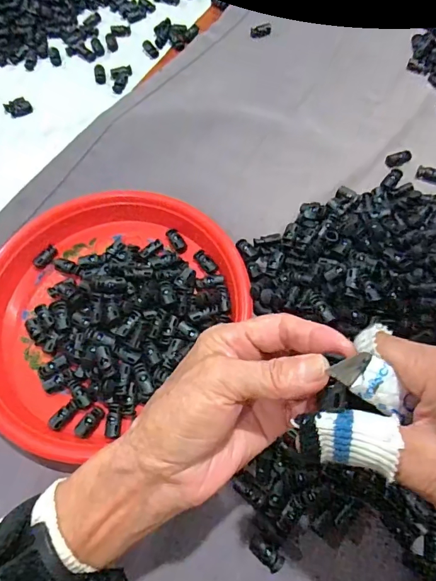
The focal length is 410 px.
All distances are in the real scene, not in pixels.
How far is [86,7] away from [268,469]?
659 mm

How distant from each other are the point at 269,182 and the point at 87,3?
404mm

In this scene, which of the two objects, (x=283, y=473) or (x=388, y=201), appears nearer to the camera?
(x=283, y=473)

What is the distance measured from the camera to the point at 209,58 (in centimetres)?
55.3

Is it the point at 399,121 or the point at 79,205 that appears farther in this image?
the point at 399,121

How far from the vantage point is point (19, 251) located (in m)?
0.415

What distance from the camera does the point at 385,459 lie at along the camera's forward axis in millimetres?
176

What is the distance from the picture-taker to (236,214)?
0.458 meters

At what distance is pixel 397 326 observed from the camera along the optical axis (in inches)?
13.61

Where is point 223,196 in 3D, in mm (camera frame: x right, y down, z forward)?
(6, -107, 473)

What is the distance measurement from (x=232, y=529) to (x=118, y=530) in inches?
5.63

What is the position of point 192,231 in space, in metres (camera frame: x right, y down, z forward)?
(-0.026, -0.061, 0.428)

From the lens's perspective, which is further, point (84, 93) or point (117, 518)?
point (84, 93)

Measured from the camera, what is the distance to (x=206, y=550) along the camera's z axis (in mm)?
318

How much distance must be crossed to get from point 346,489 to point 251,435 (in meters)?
0.148

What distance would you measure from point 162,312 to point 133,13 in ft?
1.566

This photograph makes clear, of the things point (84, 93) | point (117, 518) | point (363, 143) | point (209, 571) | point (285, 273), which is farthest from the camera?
point (84, 93)

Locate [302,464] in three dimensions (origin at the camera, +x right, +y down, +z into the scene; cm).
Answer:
(6.7, 13.7, 32.7)

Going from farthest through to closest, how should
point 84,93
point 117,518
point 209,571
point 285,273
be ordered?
point 84,93 > point 285,273 > point 209,571 > point 117,518

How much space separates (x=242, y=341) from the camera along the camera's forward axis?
0.222m

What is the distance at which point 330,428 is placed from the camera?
18.4cm

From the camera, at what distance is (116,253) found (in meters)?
0.418

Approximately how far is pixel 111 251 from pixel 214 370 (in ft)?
0.866
